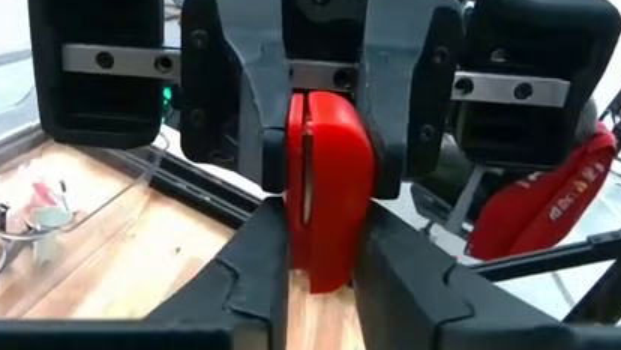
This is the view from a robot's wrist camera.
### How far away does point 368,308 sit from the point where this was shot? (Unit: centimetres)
8.7 cm

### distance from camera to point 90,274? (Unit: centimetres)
47.5 cm

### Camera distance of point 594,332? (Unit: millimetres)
38 mm

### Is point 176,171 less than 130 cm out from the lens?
Yes

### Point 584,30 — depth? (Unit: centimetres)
16.5 cm

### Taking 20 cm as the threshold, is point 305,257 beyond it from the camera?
No

